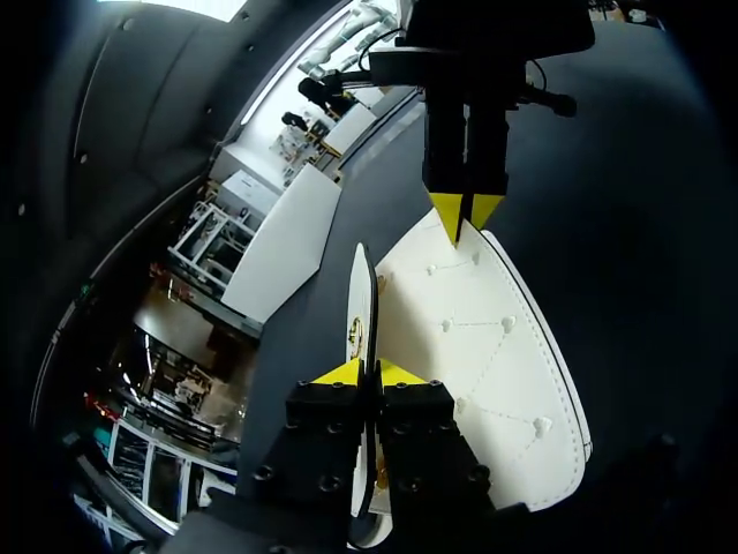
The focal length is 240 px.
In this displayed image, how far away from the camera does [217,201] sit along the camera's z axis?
4138mm

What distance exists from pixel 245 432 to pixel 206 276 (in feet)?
10.41

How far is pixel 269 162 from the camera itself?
507.1 centimetres

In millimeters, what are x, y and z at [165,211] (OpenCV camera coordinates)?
(-3879, -1204, 3343)

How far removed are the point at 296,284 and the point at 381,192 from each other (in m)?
0.27

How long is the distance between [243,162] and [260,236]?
548.3 centimetres

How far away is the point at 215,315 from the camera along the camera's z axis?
299.8 centimetres

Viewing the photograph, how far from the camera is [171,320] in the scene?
3.22m

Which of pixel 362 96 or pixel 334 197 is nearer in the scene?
pixel 334 197

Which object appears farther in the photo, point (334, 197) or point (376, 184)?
point (334, 197)

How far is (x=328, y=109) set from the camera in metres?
3.95

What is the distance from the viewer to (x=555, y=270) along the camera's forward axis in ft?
0.45

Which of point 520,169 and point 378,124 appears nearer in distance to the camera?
point 520,169

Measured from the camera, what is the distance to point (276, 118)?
14.405ft

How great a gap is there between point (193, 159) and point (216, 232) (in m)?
2.16

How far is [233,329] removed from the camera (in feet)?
10.61

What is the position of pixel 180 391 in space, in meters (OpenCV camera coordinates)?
(-3.386, 2.103, 3.034)
